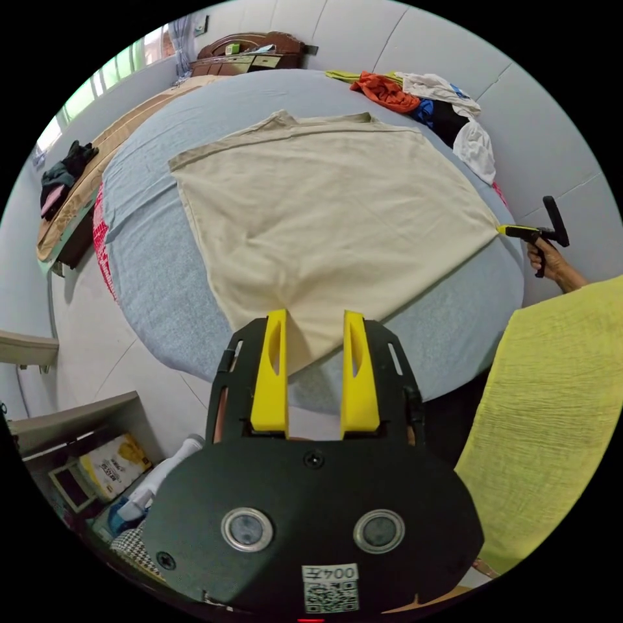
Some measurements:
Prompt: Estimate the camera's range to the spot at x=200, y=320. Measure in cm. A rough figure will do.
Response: Estimated at 17 cm.

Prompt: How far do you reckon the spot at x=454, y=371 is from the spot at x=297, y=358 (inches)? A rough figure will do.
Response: ~9 in

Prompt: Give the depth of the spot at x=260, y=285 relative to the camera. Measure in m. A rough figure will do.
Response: 0.17 m, roughly.

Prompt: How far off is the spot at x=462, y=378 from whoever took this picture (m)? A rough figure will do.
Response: 0.22 m or so.

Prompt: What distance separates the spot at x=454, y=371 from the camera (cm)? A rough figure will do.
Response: I'd say 21 cm.

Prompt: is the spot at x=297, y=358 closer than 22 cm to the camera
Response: yes

